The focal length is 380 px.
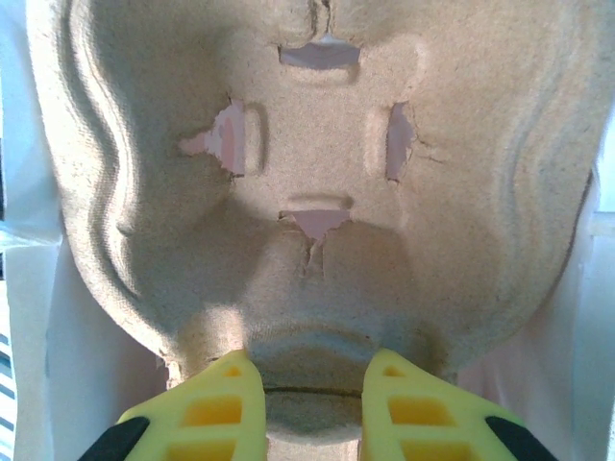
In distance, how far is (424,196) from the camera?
9.4 centimetres

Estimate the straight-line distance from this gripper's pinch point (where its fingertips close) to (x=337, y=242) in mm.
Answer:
34

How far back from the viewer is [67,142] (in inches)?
2.80

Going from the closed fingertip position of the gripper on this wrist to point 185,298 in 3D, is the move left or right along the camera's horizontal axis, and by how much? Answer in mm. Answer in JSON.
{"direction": "left", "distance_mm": 31}

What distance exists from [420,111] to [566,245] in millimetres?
43

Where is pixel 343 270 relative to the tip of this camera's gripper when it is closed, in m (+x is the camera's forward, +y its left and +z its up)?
(0.003, -0.007, 0.025)

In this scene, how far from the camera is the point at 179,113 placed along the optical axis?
85 millimetres

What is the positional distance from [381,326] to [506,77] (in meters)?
0.06

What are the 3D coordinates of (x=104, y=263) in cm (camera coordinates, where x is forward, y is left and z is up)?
(8.0, 4.4, -0.6)

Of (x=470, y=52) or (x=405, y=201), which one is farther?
(x=405, y=201)

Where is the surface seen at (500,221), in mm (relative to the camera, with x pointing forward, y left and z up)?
(79, -41, 3)

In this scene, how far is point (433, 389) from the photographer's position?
7.1 cm

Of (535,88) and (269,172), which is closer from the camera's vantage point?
(535,88)

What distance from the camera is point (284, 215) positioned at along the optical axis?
103mm

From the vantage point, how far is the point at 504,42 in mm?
72

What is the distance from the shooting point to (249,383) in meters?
0.07

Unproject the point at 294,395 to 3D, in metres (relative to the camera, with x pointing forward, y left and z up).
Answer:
(0.087, 0.003, -0.037)

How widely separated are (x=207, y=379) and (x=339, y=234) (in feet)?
0.16

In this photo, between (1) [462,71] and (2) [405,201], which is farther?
(2) [405,201]

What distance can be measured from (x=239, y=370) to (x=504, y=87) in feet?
0.26

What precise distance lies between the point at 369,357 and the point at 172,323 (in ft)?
0.15

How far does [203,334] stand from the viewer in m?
0.09

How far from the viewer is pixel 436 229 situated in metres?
0.09
